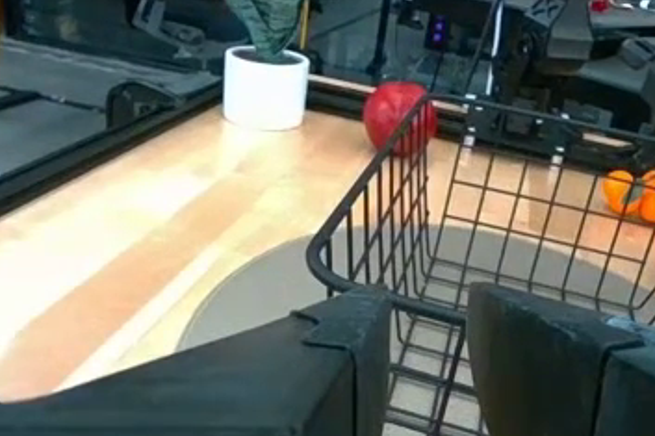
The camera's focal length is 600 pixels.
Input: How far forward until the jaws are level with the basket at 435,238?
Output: Roughly 36.3 centimeters.
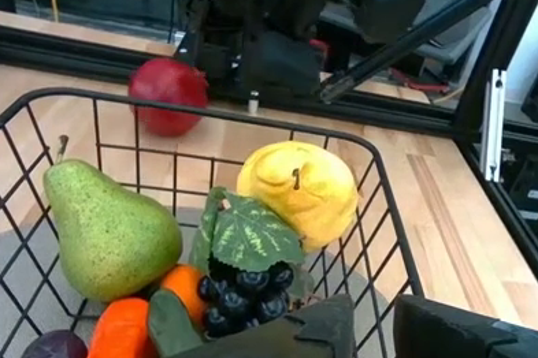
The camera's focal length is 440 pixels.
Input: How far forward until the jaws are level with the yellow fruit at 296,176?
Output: Roughly 15.9 centimeters.
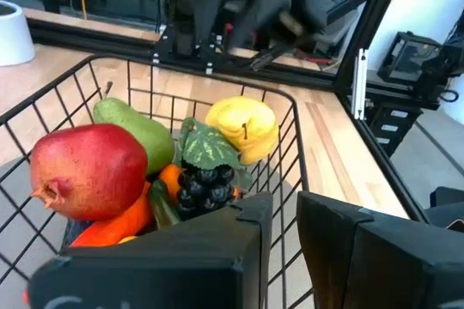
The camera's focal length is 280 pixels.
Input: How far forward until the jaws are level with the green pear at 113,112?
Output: Roughly 16.6 centimeters.
